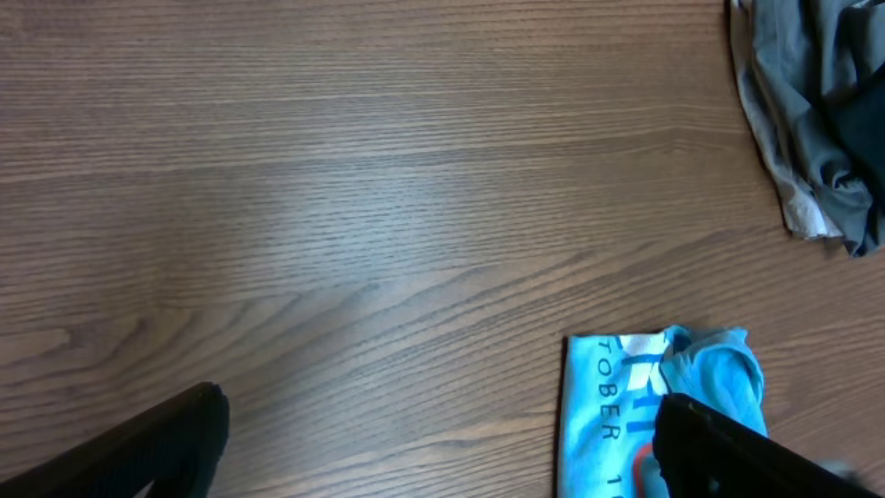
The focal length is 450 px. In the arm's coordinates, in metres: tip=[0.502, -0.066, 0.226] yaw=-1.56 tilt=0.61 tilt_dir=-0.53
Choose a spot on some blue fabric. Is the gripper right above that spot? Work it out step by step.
Blue fabric: at (625, 368)
Going straight down, the gripper lands at: (329, 315)
Error right in the image ~ 0.233 m
Error up in the image ~ -0.046 m
Image right, in the arm's axes = (cos(yaw), sin(yaw)) = (cos(-1.56), sin(-1.56)) = (0.011, -1.000)
Image up, in the arm's axes = (-sin(yaw), cos(yaw)) = (1.000, 0.011)
Move = error right * image right + error up * image up = 0.233 * (0.011, -1.000) + (-0.046) * (1.000, 0.011) = (-0.043, -0.234) m
Goal = tip + move = (0.502, -0.066) + (-0.043, -0.234) = (0.459, -0.300) m
Distance to move = sqrt((-0.043)**2 + (-0.234)**2) = 0.238 m
Lined up (within 0.02 m)? 0.238 >= 0.02, so no
